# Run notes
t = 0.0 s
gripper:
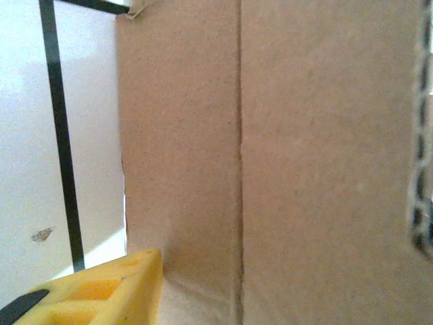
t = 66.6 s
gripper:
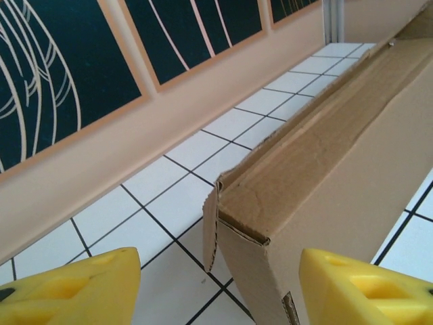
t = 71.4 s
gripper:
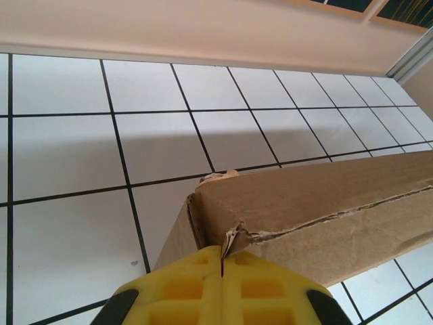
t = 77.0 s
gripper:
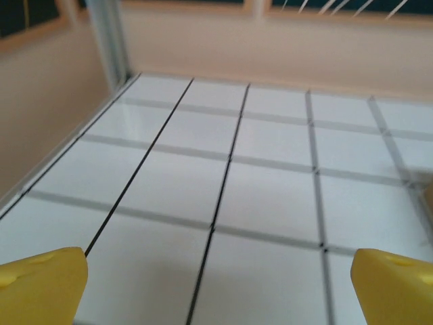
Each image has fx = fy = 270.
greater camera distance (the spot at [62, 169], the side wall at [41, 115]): the side wall at [41, 115]
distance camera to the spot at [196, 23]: 453mm
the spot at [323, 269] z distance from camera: 218mm
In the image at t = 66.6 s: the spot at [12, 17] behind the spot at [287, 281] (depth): 208mm
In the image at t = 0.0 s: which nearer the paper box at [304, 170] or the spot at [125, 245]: the paper box at [304, 170]
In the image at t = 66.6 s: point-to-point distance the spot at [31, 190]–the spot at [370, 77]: 507mm
